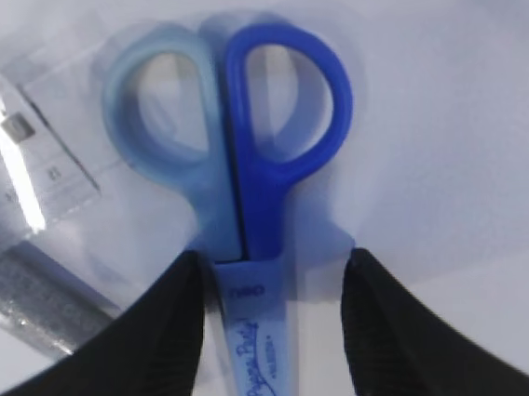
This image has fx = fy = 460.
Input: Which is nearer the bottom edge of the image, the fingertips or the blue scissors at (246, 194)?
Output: the fingertips
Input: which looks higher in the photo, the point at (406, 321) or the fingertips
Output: the fingertips
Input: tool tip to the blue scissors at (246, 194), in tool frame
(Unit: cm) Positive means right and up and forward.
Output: [-0.6, 2.4, -0.7]
